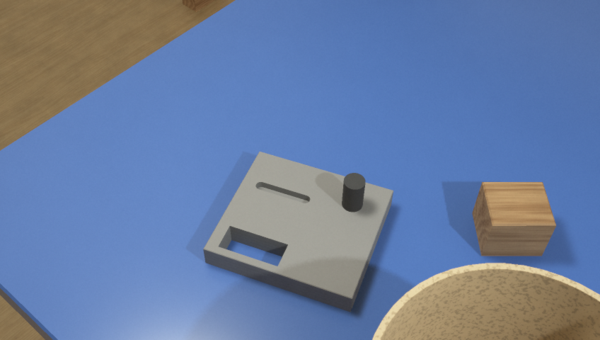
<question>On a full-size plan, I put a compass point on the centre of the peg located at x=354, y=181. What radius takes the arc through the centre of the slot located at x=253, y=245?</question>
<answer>Around 8.6 centimeters.</answer>
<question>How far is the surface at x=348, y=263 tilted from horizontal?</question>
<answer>Around 0 deg.</answer>
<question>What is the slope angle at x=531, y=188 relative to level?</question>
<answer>Around 0 deg.</answer>
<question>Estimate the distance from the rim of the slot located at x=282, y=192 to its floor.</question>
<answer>Around 0.6 centimeters.</answer>
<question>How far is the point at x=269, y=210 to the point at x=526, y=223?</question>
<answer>Around 19.2 centimeters.</answer>
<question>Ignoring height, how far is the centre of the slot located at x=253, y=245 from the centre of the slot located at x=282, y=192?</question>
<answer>Around 5.6 centimeters.</answer>
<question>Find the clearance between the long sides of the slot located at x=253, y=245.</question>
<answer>Around 2.1 centimeters.</answer>
